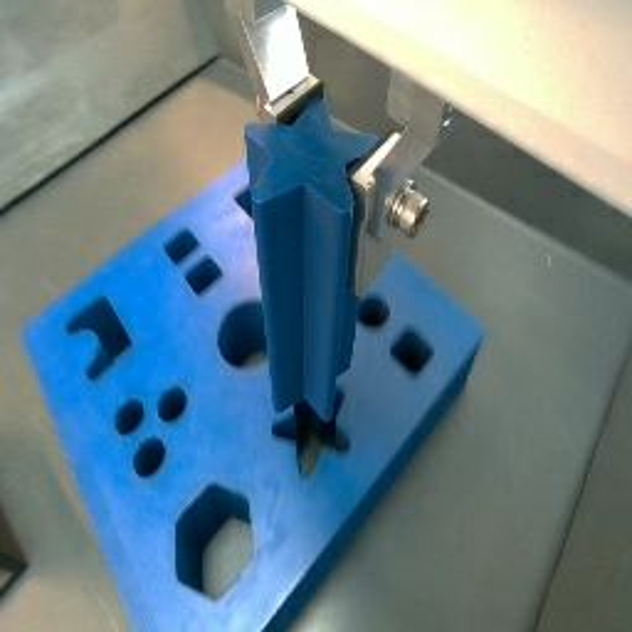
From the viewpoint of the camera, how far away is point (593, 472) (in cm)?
23.9

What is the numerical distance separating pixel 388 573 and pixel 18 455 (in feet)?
0.885

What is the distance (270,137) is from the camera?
0.398 feet

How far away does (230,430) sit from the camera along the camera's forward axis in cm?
22.5

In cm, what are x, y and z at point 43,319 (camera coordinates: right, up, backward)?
(-19.1, -0.2, -27.4)

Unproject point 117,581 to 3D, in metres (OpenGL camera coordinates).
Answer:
(-0.096, -0.100, -0.192)

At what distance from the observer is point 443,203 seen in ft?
1.224

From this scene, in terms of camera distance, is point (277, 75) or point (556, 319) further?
point (556, 319)

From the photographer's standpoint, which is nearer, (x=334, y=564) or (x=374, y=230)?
(x=374, y=230)

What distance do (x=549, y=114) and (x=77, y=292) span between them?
30.6 cm

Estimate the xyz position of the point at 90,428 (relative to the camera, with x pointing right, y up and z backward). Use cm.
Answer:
(-13.3, -5.1, -23.2)

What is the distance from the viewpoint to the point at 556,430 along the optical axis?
263 mm

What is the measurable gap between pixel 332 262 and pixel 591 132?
0.226 ft

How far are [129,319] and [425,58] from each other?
248 mm

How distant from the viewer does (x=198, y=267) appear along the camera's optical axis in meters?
0.292

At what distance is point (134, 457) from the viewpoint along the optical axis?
0.728ft

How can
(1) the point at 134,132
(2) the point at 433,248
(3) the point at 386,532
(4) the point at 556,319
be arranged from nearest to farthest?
(3) the point at 386,532 < (4) the point at 556,319 < (2) the point at 433,248 < (1) the point at 134,132

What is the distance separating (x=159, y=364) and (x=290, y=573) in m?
0.129

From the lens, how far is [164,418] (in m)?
0.240

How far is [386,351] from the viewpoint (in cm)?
24.3

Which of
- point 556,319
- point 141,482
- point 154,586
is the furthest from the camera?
point 556,319

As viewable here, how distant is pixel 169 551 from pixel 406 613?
0.135 meters

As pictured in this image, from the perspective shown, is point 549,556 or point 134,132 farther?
point 134,132
